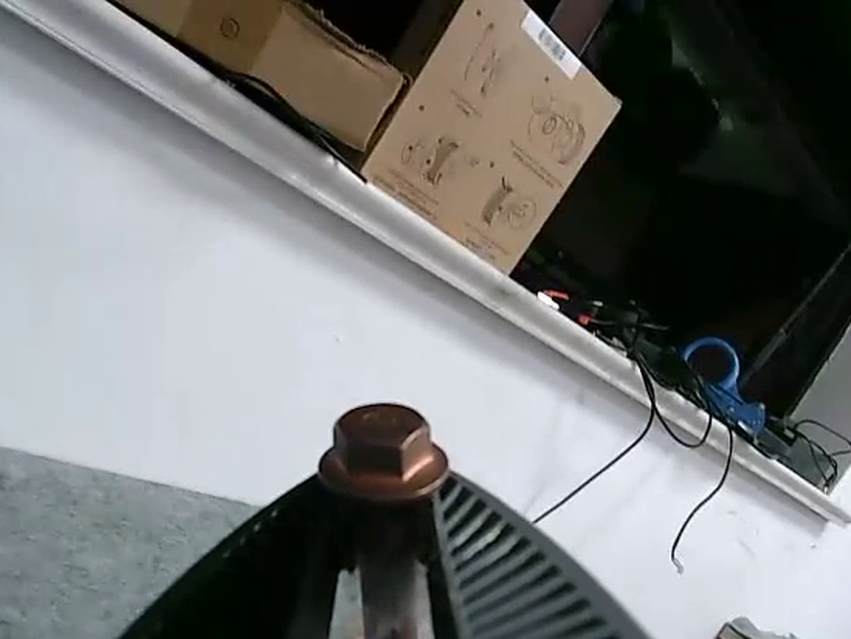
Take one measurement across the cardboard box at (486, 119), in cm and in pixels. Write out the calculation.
Physical span ≈ 18.9 cm
Opposite edges: (392, 56), (574, 178)
Span in the image = √((574 − 392)² + (178 − 56)²) = 219 px
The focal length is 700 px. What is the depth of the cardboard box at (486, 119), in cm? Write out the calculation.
Distance from the camera = focal length × physical span / span in the image = 700 × 18.9 / 219 = 60.4 cm
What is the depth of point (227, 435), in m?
0.521
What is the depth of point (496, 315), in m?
0.613
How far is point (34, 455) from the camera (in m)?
0.449
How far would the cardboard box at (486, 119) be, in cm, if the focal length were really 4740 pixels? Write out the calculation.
Distance from the camera = focal length × physical span / span in the image = 4740 × 18.9 / 219 = 409.1 cm
